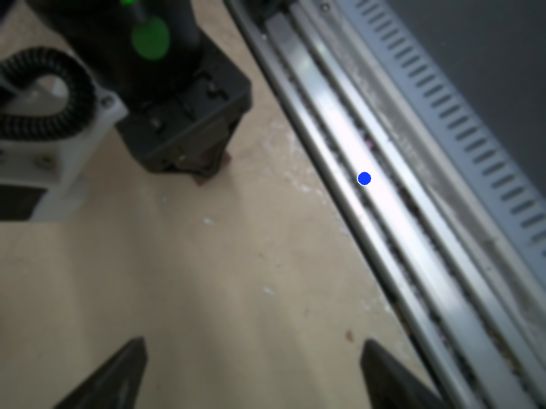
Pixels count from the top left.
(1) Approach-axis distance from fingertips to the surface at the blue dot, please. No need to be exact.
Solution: 13 centimetres.
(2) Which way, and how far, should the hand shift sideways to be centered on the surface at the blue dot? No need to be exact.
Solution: 10 centimetres right.
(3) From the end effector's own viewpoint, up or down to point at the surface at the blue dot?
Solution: Up.
